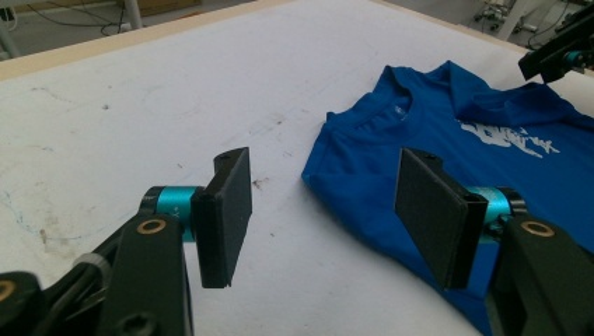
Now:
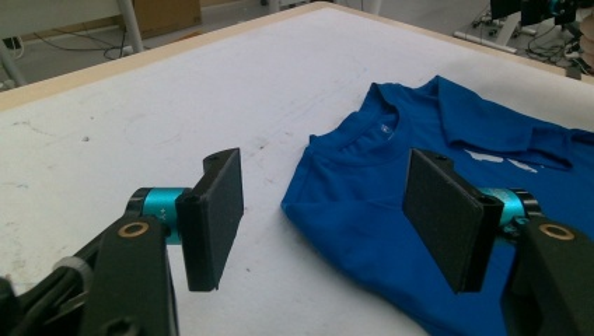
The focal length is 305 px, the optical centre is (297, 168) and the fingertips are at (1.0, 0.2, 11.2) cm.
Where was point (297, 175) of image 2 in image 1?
[315, 150]
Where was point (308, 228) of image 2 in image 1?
[330, 197]
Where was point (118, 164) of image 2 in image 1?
[139, 132]
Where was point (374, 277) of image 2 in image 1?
[393, 244]
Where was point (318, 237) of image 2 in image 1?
[339, 205]
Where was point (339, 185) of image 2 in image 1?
[356, 160]
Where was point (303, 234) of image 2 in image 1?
[323, 204]
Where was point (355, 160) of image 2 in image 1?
[370, 138]
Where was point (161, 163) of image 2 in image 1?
[182, 133]
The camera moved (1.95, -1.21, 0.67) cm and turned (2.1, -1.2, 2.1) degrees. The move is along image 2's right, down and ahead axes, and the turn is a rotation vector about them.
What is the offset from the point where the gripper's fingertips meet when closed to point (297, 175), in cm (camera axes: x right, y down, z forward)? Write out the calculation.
In image 1: (315, 150)
Lens distortion: small
Corrected for the turn = (315, 150) rotated by (-2.1, 1.2, -2.1) degrees = (321, 160)
Disparity in x = 321 − 297 = 24 px
Pixels from centre = 321 − 297 = 24 px
Depth = (focal length × move right − pixels from centre × move ahead) ÷ disparity = (305 × 1.95 − 24 × 0.67) ÷ 24 = (594.75 − 16.08) ÷ 24 = 578.67 ÷ 24 = 24.1 cm
Right of the camera = (x − centre x) × depth ÷ focal length = (297 − 297) × 24.1 ÷ 305 = 0.0 cm
Down from the camera = (y − centre y) × depth ÷ focal length = (175 − 168) × 24.1 ÷ 305 = 0.6 cm
Offset = (right, down, depth) − fingertips = (0.0, 0.6, 24.1) − (1.0, 0.2, 11.2) = (-1.0, 0.4, 12.9) cm
Would closing now pinch that exact spot? no
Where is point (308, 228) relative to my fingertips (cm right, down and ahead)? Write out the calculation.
In image 1: (330, 197)
Lens distortion: small
Corrected for the turn = (330, 197) rotated by (-2.1, 1.2, -2.1) degrees = (338, 207)
Disparity in x = 338 − 308 = 30 px
Pixels from centre = 338 − 297 = 41 px
Depth = (focal length × move right − pixels from centre × move ahead) ÷ disparity = (305 × 1.95 − 41 × 0.67) ÷ 30 = (594.75 − 27.47) ÷ 30 = 567.28 ÷ 30 = 18.9 cm
Right of the camera = (x − centre x) × depth ÷ focal length = (308 − 297) × 18.9 ÷ 305 = 0.7 cm
Down from the camera = (y − centre y) × depth ÷ focal length = (228 − 168) × 18.9 ÷ 305 = 3.7 cm
Offset = (right, down, depth) − fingertips = (0.7, 3.7, 18.9) − (1.0, 0.2, 11.2) = (-0.3, 3.5, 7.7) cm
Would closing now pinch that exact spot? no
